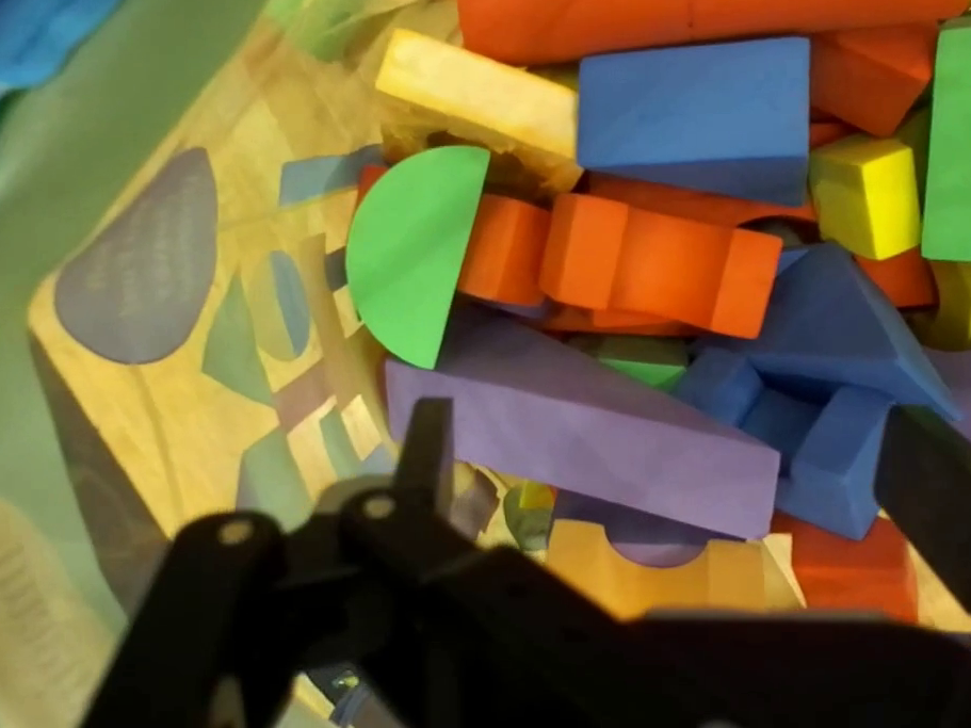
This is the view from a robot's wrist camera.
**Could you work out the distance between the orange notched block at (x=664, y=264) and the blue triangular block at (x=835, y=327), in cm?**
6.3 cm

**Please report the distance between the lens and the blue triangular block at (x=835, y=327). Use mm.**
271 mm

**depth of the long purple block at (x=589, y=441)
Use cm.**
28.5 cm

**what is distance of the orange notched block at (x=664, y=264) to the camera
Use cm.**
27.8 cm

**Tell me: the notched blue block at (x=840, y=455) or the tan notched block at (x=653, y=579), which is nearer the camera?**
the notched blue block

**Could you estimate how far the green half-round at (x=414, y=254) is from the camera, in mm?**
272 mm

